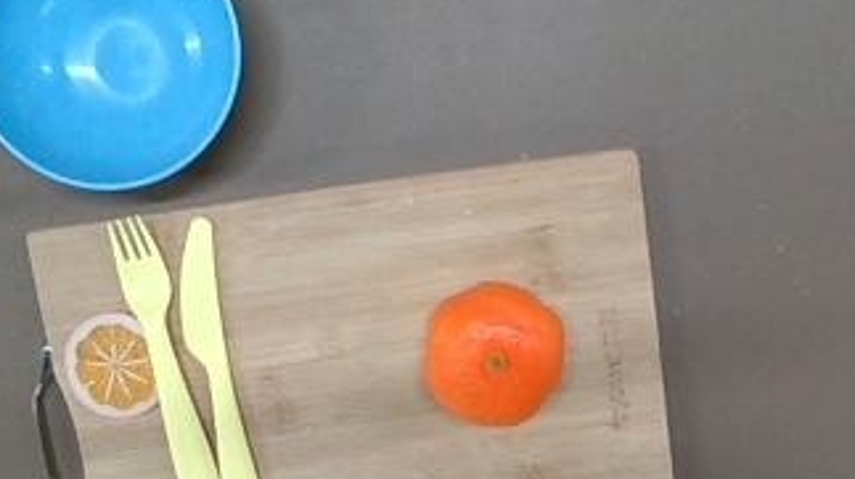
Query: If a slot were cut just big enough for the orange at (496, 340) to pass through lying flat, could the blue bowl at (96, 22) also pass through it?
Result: no
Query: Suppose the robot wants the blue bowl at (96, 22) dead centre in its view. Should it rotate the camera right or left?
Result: left
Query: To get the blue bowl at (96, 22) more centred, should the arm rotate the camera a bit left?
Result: yes
